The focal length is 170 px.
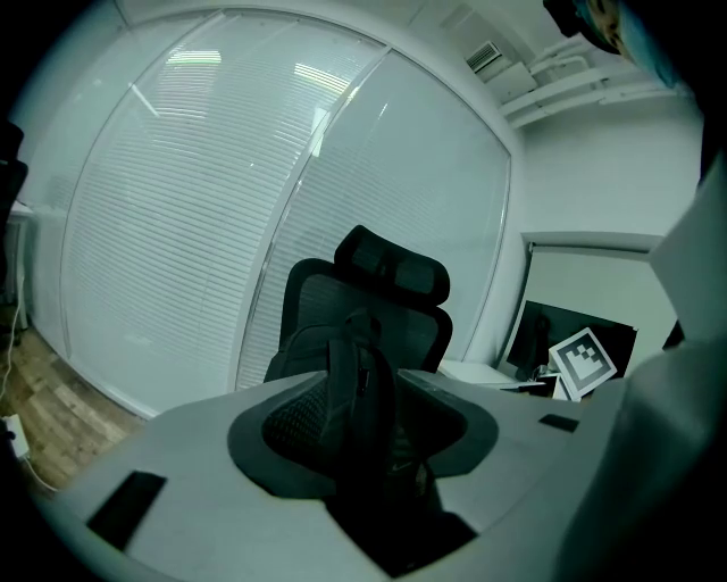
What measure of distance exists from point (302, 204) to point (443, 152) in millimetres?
764

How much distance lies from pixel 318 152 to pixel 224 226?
0.418 m

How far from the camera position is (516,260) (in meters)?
1.052

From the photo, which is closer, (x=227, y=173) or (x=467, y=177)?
(x=227, y=173)

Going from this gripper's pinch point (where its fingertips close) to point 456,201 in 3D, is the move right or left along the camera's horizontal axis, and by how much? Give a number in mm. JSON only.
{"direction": "right", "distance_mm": 467}

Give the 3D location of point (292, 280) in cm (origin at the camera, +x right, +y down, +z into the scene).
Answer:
(-18.2, -2.4, 41.6)

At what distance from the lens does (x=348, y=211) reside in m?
0.595

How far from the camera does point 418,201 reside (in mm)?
691

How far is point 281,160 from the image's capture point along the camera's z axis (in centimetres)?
47.7

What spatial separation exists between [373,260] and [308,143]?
502mm

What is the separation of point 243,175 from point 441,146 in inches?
35.99

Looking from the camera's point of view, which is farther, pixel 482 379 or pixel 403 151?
pixel 482 379

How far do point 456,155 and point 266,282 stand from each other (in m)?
1.116

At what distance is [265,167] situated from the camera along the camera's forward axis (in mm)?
463

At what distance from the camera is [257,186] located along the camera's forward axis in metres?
0.467

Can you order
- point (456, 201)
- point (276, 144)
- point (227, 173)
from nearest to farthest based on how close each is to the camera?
point (227, 173) < point (276, 144) < point (456, 201)

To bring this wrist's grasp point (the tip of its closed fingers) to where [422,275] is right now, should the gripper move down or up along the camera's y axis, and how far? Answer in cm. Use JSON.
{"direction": "up", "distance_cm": 9.8}

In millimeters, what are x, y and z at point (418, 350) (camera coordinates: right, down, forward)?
(176, 198, 525)

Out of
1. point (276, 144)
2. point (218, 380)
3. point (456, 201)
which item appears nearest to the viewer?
point (276, 144)

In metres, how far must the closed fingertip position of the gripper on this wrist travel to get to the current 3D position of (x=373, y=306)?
0.381

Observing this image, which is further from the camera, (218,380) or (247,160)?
(218,380)

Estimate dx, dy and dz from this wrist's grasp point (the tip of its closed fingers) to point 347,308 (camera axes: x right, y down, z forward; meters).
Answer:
(-0.056, -0.001, 0.360)

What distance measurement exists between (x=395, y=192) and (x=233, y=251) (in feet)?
2.123

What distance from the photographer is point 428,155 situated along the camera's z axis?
2.207 ft

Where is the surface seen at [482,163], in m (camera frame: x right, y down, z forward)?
(0.748, -0.806, 0.813)

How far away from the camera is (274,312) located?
0.560 metres

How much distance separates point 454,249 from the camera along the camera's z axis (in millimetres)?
808
